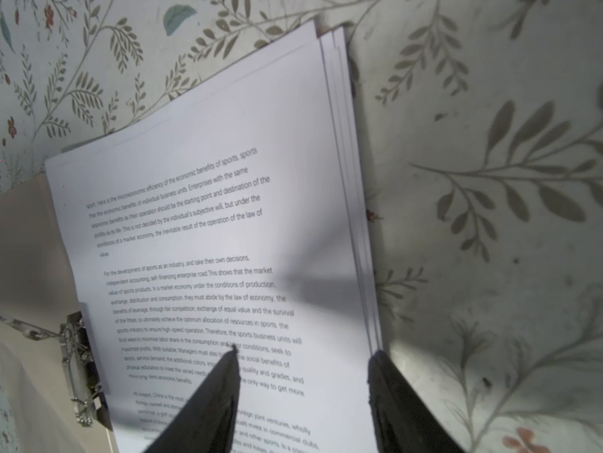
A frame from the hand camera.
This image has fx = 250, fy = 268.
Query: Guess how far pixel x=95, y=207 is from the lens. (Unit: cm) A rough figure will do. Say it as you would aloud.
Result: eighteen centimetres
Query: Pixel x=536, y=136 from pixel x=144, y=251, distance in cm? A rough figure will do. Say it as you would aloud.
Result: twenty centimetres
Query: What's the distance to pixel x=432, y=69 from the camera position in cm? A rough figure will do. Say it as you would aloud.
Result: eight centimetres
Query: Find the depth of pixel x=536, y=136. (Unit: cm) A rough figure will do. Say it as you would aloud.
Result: seven centimetres
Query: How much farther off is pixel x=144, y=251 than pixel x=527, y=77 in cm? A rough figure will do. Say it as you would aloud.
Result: nine centimetres
